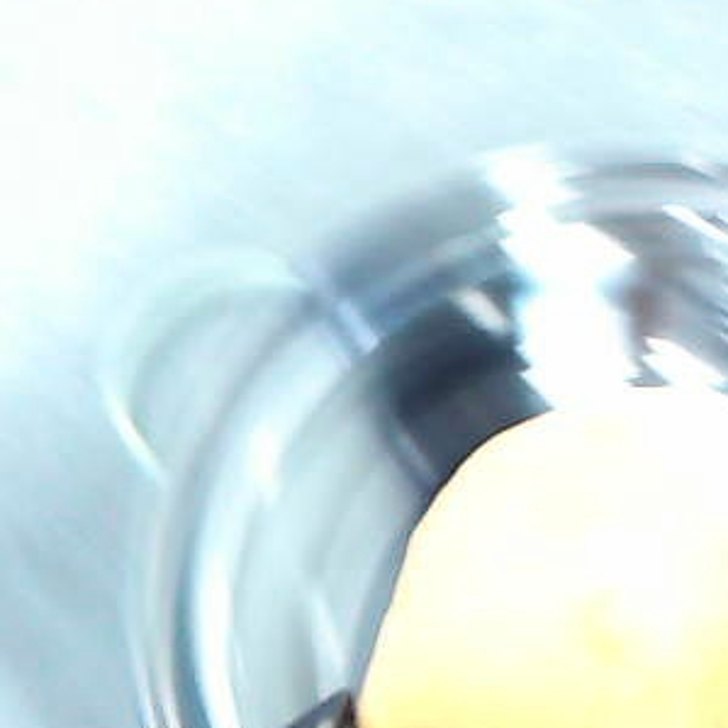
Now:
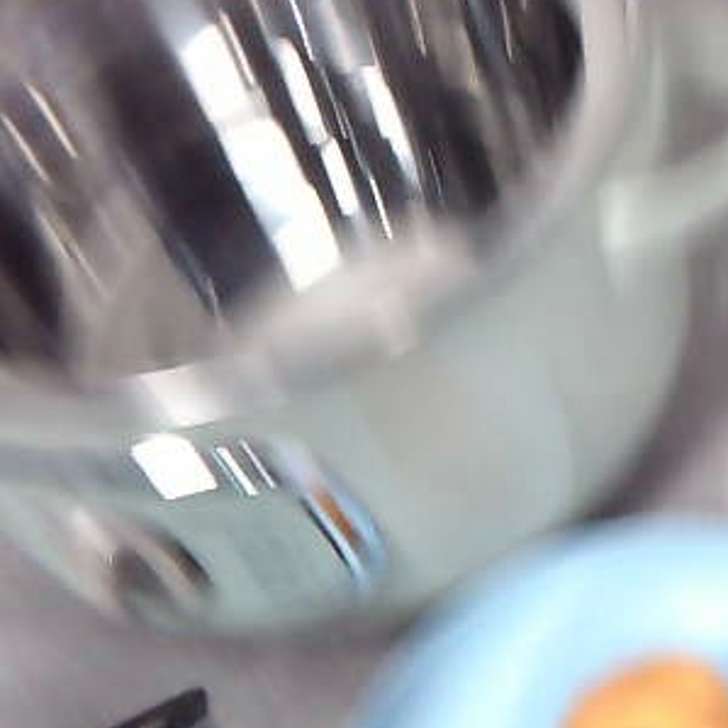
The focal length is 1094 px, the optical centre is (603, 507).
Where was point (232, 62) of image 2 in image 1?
[579, 319]
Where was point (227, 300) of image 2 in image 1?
hidden
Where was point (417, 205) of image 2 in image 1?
hidden
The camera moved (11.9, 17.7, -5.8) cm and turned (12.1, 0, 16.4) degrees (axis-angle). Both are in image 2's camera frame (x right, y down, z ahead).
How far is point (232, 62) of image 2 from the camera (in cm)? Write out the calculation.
Match in image 1: (579, 319)
Lens distortion: small
Without the rotation = (579, 319) rotated by (-12.1, 0, -16.4) degrees = (561, 563)
Disparity in y = 563 - 62 = 501 px
Pixels from centre = 563 - 507 = 56 px
Depth = (focal length × move down - pixels from centre × move ahead) / disparity = (1094 × 17.7 - 56 × (-5.8)) / 501 = (19363.8 - (-324.8)) / 501 = 19688.6 / 501 = 39.3 cm
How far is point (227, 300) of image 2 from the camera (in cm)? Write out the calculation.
Match in image 1: hidden, so can't triangulate
Depth by eye ≈ 42.6 cm
